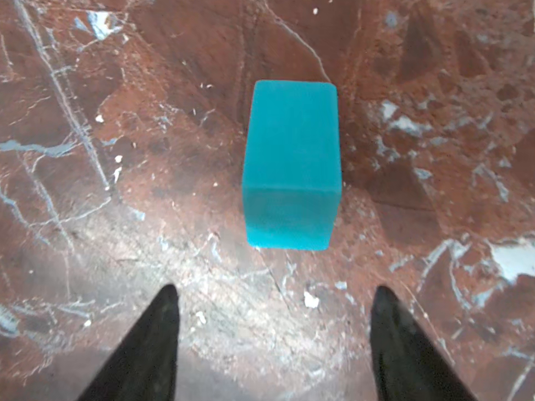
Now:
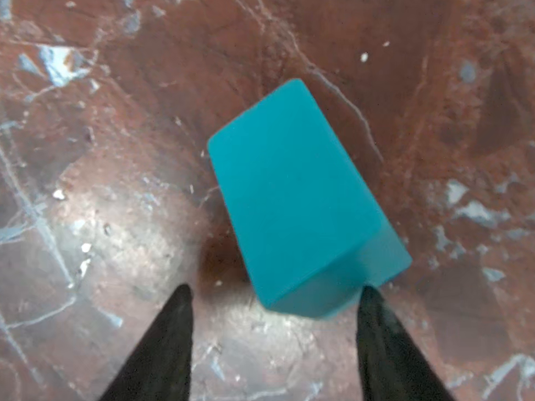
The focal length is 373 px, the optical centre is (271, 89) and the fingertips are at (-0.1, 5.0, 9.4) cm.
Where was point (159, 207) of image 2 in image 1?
[171, 126]
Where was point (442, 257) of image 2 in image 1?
[382, 160]
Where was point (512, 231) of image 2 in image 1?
[434, 139]
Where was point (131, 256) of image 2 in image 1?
[151, 164]
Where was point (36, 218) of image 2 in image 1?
[83, 136]
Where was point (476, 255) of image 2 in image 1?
[408, 158]
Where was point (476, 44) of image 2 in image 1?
out of view
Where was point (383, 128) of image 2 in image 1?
[332, 63]
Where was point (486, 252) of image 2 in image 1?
[415, 156]
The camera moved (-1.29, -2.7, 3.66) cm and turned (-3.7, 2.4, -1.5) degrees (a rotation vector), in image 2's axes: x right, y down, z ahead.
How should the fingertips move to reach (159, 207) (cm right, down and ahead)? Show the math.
Same point in image 1: (171, 126)
Lens distortion: small
Without the rotation = (171, 126) rotated by (3.7, -2.4, 1.5) degrees = (154, 99)
Shift in y = 99 - 207 = -108 px
Pixels from centre = 99 - 89 = 10 px
Depth = (focal length * move down - pixels from centre * move ahead) / shift = (373 * (-2.7) - 10 * 3.66) / (-108) = (-1007.1 - 36.6) / (-108) = -1043.7 / (-108) = 9.7 cm
Right of the camera: about -2.9 cm
Down from the camera: about 2.9 cm
Offset = (right, down, depth) - fingertips = (-2.9, 2.9, 9.7) - (-0.1, 5.0, 9.4) = (-2.8, -2.1, 0.3) cm
Would closing now pinch that exact spot? no
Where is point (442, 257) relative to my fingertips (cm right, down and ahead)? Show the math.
Same point in image 1: (382, 160)
Lens distortion: small
Without the rotation = (382, 160) rotated by (3.7, -2.4, 1.5) degrees = (363, 137)
Shift in y = 137 - 257 = -120 px
Pixels from centre = 137 - 89 = 48 px
Depth = (focal length * move down - pixels from centre * move ahead) / shift = (373 * (-2.7) - 48 * 3.66) / (-120) = (-1007.1 - 175.68) / (-120) = -1182.78 / (-120) = 9.9 cm
Right of the camera: about 4.6 cm
Down from the camera: about 4.2 cm
Offset = (right, down, depth) - fingertips = (4.6, 4.2, 9.9) - (-0.1, 5.0, 9.4) = (4.7, -0.8, 0.5) cm
Would closing now pinch that exact spot? maybe
